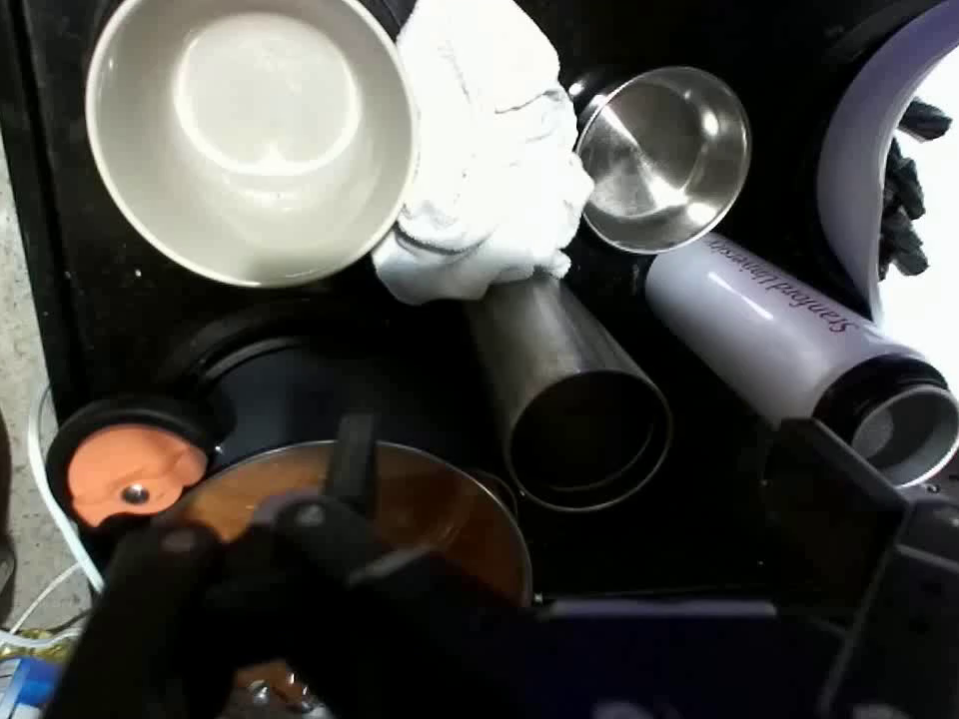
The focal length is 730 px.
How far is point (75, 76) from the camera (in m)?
0.416
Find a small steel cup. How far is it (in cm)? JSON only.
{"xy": [670, 129], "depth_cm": 47.3}
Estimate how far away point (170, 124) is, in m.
0.398
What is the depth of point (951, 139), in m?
0.501
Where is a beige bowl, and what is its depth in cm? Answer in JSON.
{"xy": [270, 100], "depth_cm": 41.2}
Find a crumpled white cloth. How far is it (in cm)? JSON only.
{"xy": [483, 150], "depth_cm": 42.8}
